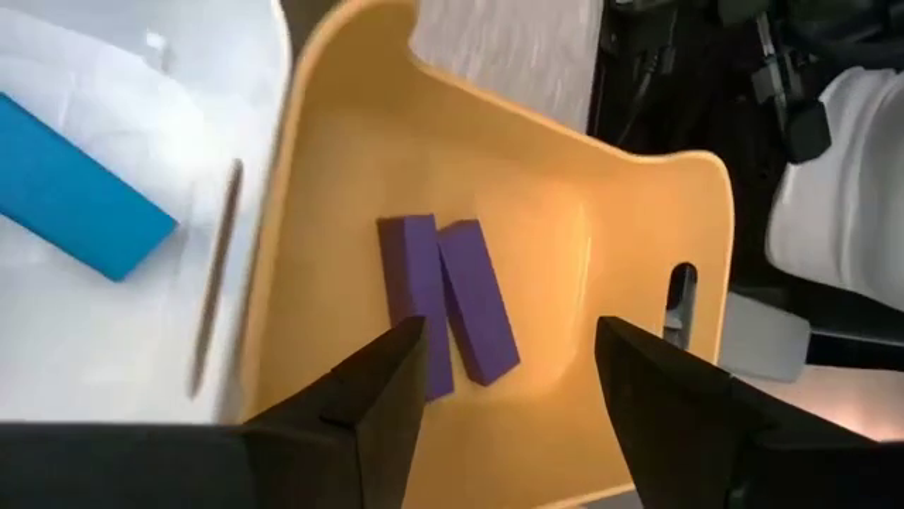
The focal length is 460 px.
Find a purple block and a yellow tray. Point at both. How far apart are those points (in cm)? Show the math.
Purple block: pixel (478, 317), depth ≈ 20.1 cm
Yellow tray: pixel (406, 143), depth ≈ 19.1 cm
Difference across the image ≈ 8.0 cm
Depth difference = 20.1 − 19.1 = 1.0 cm
Total distance = √(difference across the image² + depth difference²) = √(8.0² + 1.0²) = 8.1 cm
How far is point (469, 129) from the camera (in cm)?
18.2
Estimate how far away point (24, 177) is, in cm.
11.2
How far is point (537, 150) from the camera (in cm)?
19.8
